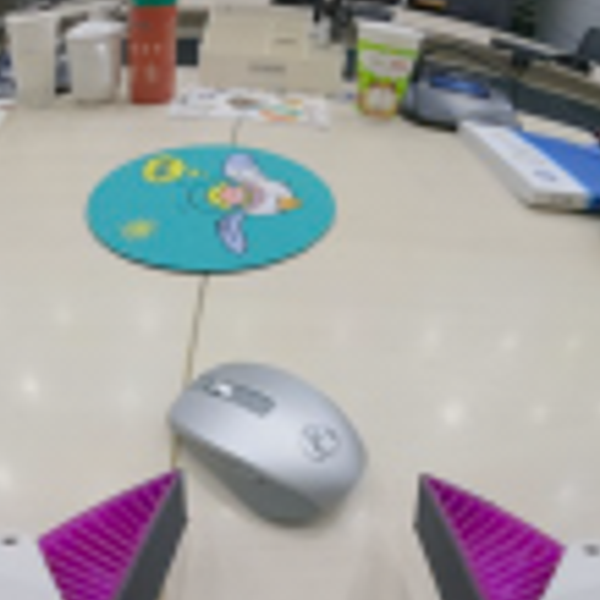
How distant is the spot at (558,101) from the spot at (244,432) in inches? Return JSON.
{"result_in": 152.1}

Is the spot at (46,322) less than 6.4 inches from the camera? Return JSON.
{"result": false}

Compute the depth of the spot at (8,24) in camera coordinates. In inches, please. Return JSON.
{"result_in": 19.0}

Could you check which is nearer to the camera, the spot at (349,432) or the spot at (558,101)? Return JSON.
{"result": "spot at (349,432)"}

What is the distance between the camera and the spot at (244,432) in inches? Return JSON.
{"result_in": 8.2}

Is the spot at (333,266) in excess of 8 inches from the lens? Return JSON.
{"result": true}

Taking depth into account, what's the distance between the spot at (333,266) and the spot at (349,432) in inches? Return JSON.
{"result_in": 6.6}

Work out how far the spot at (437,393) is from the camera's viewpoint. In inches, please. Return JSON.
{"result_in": 11.0}

